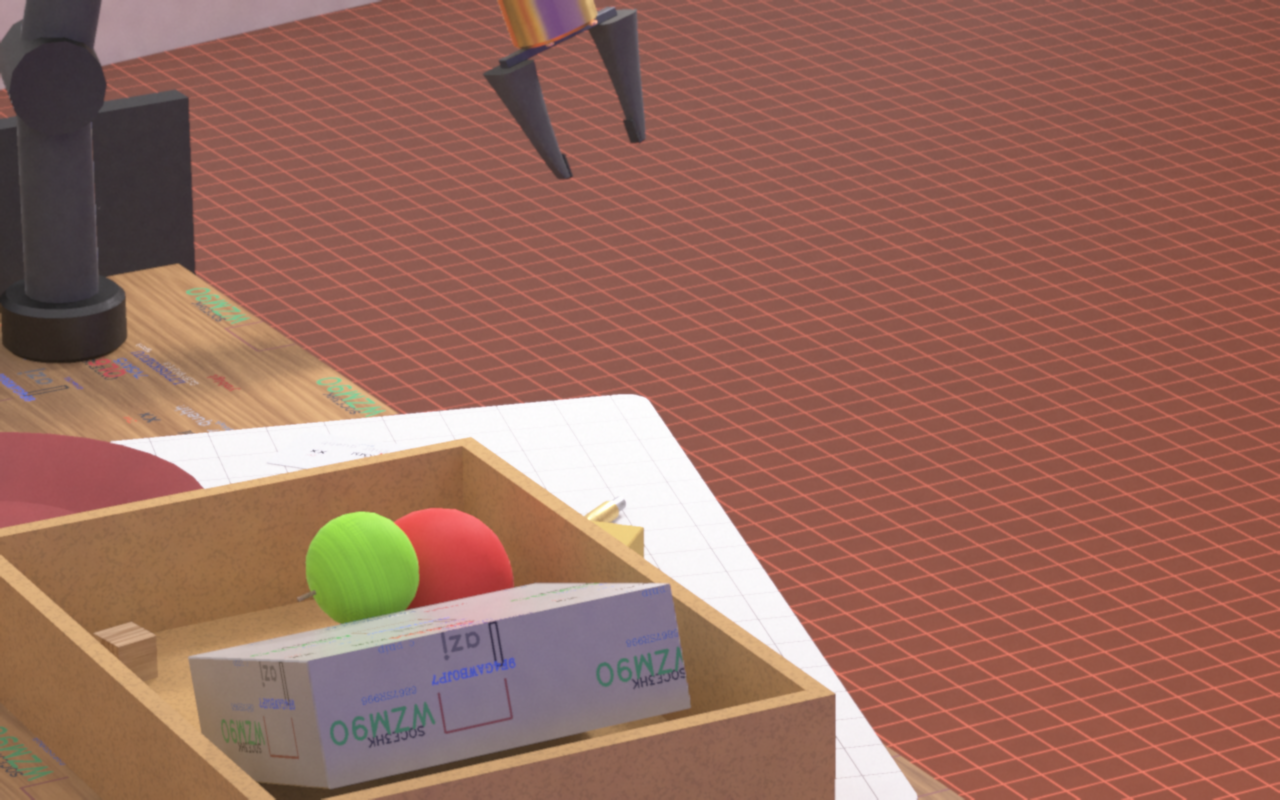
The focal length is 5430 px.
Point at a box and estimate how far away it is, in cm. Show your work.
Position in the image: (442, 682)
Opposite edges: (203, 734), (678, 634)
Span in the image = √((678 - 203)² + (734 - 634)²) = 485 px
Physical span ≈ 24.6 cm
Distance from the camera = focal length · physical span / span in the image = 5430 · 24.6 / 485 = 275.4 cm
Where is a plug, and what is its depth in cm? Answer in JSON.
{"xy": [607, 510], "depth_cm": 304.1}
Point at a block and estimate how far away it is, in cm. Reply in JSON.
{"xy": [132, 648], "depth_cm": 283.1}
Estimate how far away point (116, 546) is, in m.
2.875
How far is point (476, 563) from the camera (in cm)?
281.9
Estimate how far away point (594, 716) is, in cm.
264.9
